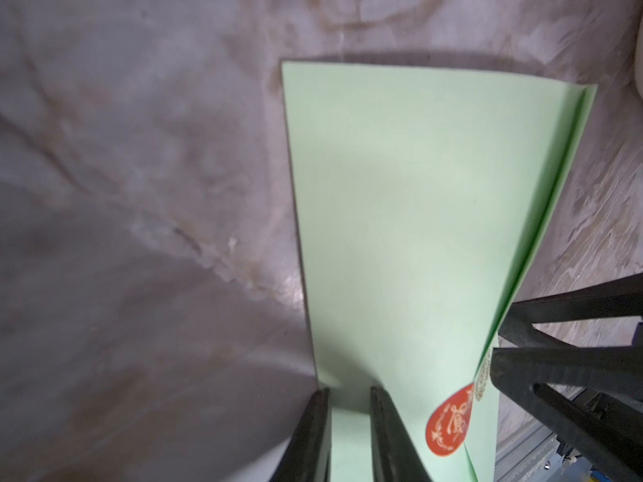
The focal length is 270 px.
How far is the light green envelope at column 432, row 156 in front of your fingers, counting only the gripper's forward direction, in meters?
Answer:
The remaining forward travel before the fingers are even with the light green envelope at column 432, row 156 is 0.021 m.
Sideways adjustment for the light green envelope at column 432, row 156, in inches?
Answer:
Lining my fingers up with the light green envelope at column 432, row 156 takes a sideways move of 0.9 in right.
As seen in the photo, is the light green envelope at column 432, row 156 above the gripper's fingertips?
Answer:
Yes.
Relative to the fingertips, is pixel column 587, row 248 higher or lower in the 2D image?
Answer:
In the 2D image, pixel column 587, row 248 appears higher than the fingertips.
